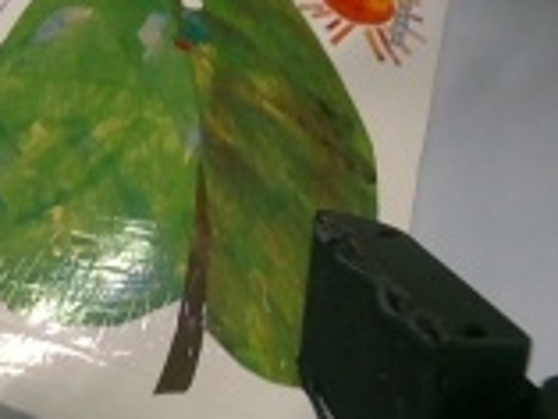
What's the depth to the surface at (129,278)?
142 millimetres.
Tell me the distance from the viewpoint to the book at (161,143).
168 millimetres.
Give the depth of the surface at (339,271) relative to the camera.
97 millimetres.
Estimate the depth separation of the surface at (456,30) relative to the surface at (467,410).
172 millimetres.
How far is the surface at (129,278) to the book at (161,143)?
38 millimetres.
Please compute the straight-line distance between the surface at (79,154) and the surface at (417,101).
91 millimetres.
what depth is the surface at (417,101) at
209 millimetres.
